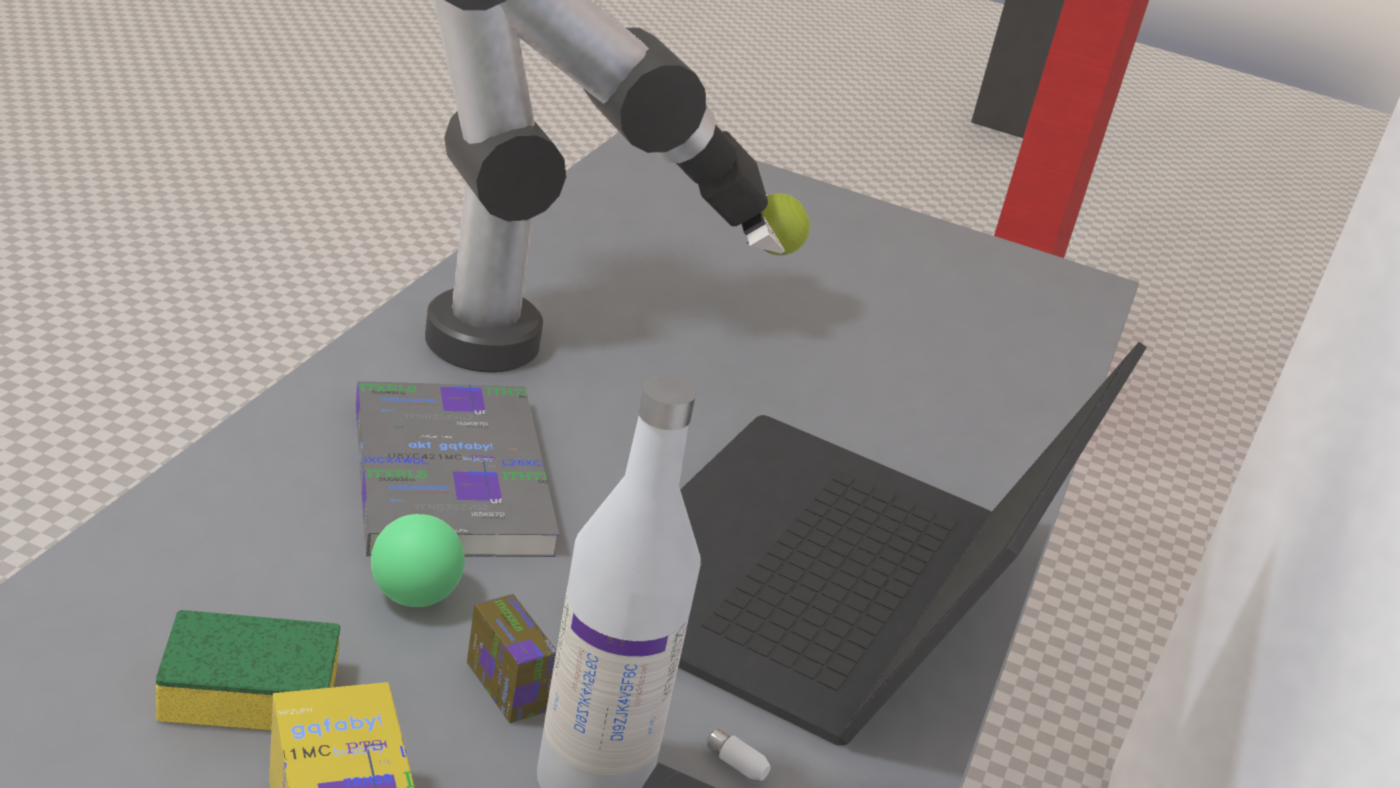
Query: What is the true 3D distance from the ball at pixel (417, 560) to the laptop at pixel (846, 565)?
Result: 351 millimetres
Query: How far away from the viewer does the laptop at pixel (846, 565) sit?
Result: 1261 millimetres
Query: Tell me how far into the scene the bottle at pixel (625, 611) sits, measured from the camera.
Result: 918 millimetres
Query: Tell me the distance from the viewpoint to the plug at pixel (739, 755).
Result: 1056 millimetres
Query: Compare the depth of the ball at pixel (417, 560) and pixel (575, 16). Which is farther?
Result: pixel (575, 16)
